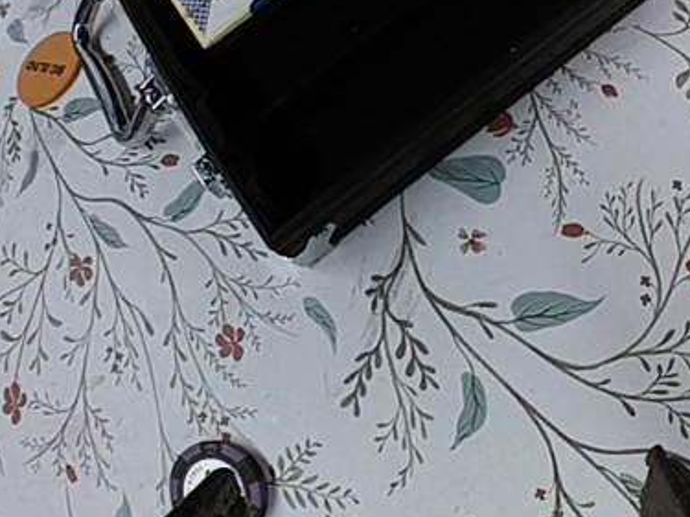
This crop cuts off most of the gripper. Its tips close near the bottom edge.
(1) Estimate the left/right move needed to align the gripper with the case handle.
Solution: left: 5.9 inches
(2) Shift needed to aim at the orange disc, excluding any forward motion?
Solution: left: 8.5 inches and up: 0.6 inches
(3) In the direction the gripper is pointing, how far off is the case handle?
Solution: 8.1 inches
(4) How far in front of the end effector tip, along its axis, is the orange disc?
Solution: 9.4 inches
